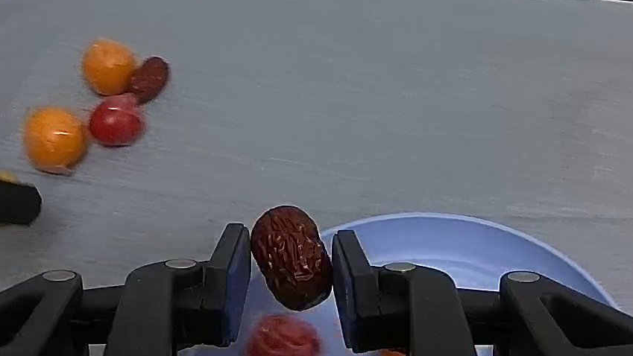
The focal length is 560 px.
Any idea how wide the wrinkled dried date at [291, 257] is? 1.7 cm
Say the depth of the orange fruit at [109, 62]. 33.9 cm
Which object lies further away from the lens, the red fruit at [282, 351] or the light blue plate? The light blue plate
